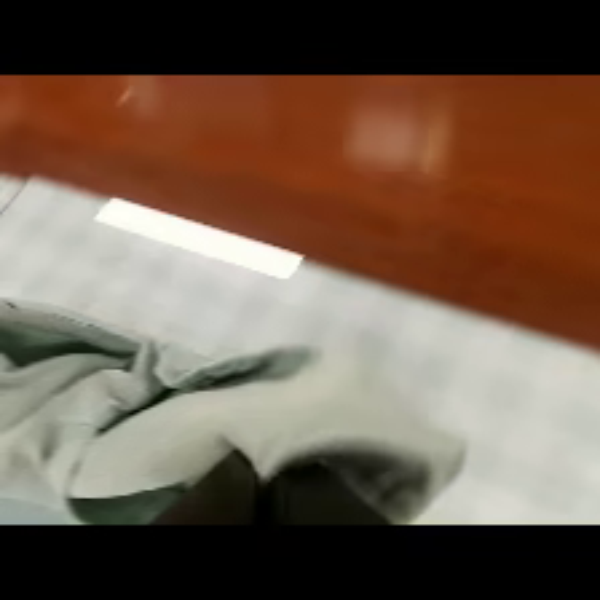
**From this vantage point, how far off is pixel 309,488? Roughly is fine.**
15cm

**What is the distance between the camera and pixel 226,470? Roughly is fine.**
16cm

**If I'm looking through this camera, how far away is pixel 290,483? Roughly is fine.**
16cm

